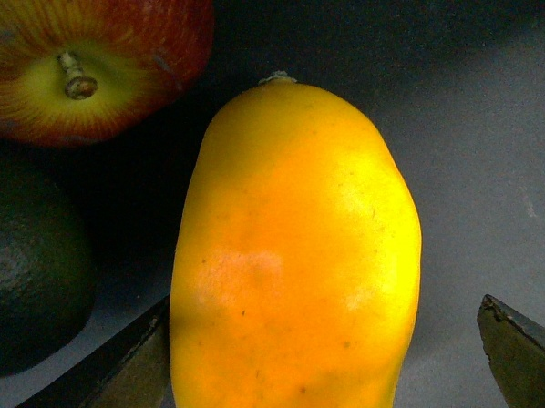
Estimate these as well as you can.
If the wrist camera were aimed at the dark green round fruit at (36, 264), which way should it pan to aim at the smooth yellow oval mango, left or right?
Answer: Right.
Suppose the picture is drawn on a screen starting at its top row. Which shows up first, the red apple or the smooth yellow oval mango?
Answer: The red apple.
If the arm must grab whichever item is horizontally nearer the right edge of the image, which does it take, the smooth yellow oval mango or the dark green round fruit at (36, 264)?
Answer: The smooth yellow oval mango.
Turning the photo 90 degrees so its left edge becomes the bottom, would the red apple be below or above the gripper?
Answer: Below.
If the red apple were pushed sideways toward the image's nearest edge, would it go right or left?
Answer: Left.
